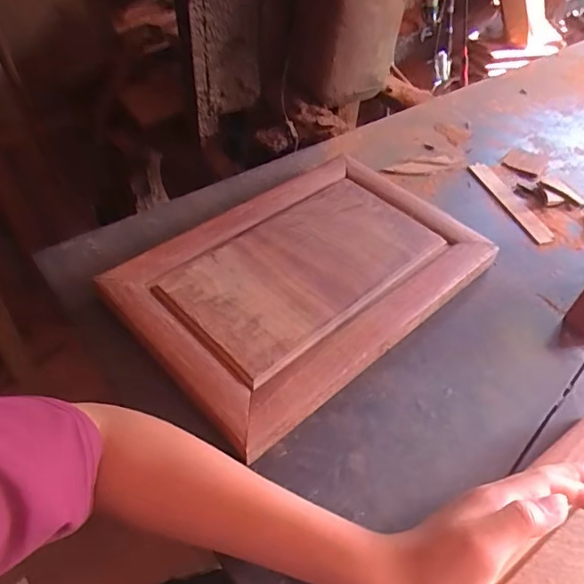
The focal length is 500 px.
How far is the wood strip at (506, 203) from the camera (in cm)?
67.6
